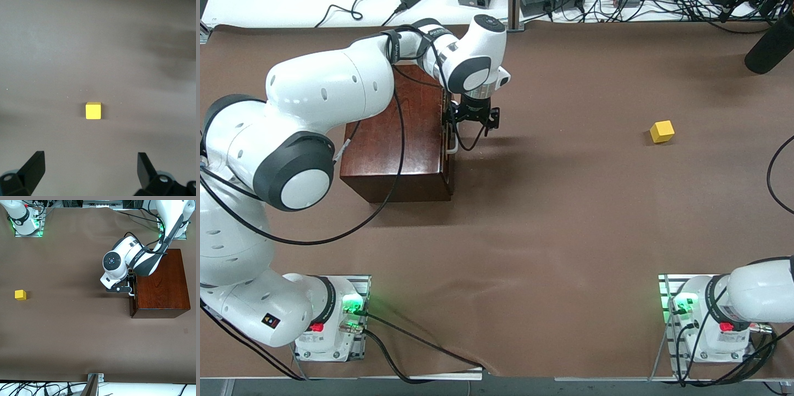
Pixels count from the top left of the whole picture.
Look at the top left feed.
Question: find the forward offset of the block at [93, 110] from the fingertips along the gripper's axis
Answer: About 35.8 cm

